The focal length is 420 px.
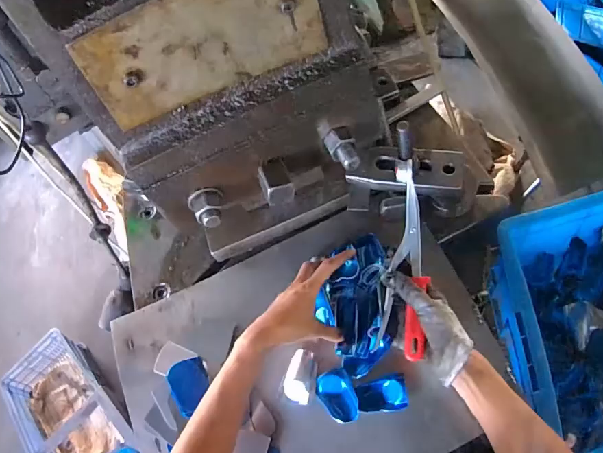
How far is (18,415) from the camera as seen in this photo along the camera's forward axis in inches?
50.04

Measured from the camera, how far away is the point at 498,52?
4.437 ft

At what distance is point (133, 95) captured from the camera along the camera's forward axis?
1.052 feet

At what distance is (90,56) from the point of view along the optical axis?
0.277 m

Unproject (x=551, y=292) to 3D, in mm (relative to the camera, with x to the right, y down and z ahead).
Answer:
(379, 105, 554)

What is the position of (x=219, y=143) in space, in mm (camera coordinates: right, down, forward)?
(-74, -75, 374)

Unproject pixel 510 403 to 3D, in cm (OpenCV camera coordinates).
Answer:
(21.5, 18.2, 36.6)

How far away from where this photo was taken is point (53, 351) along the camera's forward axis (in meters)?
1.439

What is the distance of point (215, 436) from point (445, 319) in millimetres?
249

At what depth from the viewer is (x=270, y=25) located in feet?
1.043

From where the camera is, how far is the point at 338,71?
1.212 feet

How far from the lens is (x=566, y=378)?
0.476 metres

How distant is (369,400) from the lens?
456 millimetres

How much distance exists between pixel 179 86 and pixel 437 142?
0.435m
